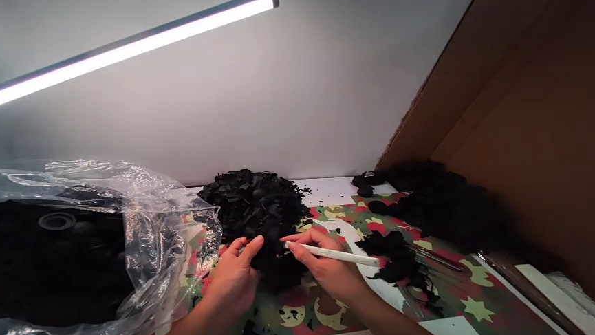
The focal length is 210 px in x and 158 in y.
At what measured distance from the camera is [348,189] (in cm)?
60.5

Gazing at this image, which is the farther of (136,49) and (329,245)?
(329,245)

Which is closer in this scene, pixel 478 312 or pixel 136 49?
pixel 136 49

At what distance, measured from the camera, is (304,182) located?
61.0 cm

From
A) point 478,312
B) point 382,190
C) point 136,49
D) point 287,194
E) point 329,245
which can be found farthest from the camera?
point 382,190

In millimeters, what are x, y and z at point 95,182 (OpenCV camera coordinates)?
(-325, 32, 312)

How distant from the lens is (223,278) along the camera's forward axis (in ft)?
0.889

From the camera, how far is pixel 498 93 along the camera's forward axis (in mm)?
472

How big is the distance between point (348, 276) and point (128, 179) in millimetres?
384

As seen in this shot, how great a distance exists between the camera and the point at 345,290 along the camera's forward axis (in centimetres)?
26.9

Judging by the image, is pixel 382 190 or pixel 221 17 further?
pixel 382 190

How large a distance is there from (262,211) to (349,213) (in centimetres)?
20.8

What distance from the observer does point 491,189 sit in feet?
1.624

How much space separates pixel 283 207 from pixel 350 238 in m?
0.157

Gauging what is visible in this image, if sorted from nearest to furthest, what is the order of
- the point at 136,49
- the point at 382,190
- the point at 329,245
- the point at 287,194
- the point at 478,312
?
1. the point at 136,49
2. the point at 329,245
3. the point at 478,312
4. the point at 287,194
5. the point at 382,190

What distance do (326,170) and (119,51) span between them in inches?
20.74

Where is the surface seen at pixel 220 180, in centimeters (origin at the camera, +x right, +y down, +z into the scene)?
(-19.1, 4.2, 51.6)

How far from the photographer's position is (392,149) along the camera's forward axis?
23.93 inches

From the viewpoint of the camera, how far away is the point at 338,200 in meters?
0.560

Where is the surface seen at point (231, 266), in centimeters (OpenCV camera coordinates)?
(-9.1, 18.2, 28.8)

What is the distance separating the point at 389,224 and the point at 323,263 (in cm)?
27.7

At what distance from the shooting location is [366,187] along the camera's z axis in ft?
1.914

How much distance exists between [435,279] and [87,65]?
0.640 meters
